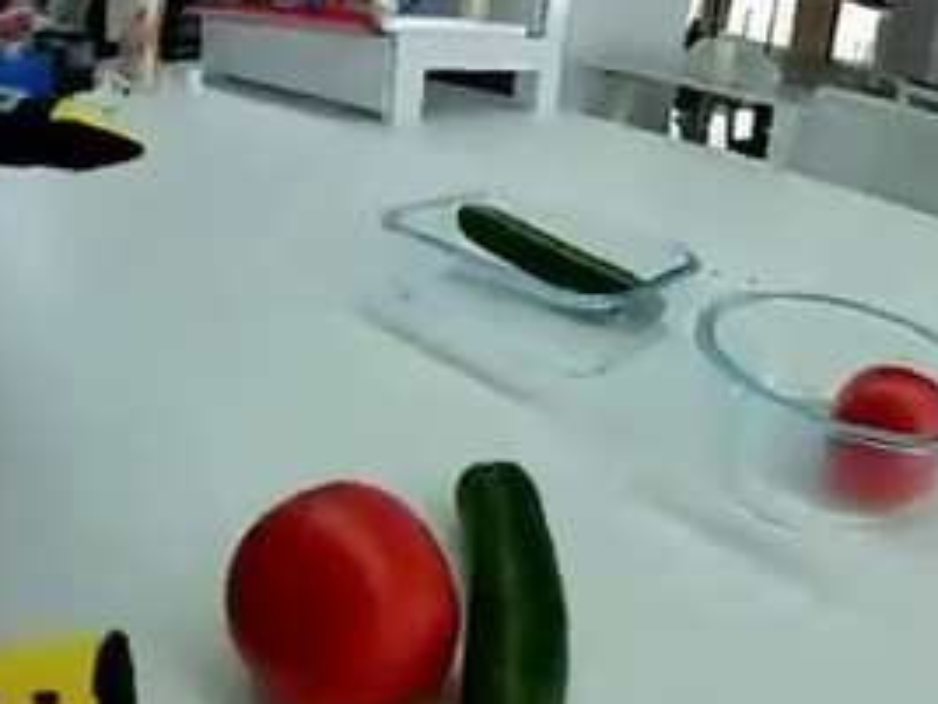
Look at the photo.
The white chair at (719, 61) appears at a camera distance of 266.3 centimeters.
